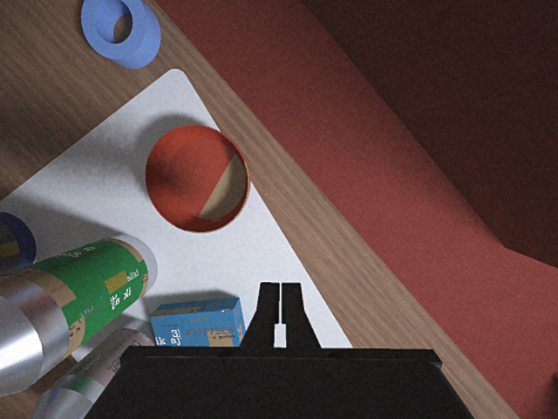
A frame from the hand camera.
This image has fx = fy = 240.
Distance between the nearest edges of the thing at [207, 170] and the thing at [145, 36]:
6.7 cm
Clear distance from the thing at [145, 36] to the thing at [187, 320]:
22.3 cm
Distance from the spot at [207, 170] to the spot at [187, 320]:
14.2 cm
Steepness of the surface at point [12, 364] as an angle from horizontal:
56°
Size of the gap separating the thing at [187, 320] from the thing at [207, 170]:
7.5 cm
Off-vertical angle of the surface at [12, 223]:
0°
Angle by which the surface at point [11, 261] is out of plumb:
0°
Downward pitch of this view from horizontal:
79°
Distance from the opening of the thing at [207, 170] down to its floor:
2.0 cm
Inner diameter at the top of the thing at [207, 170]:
8.6 cm
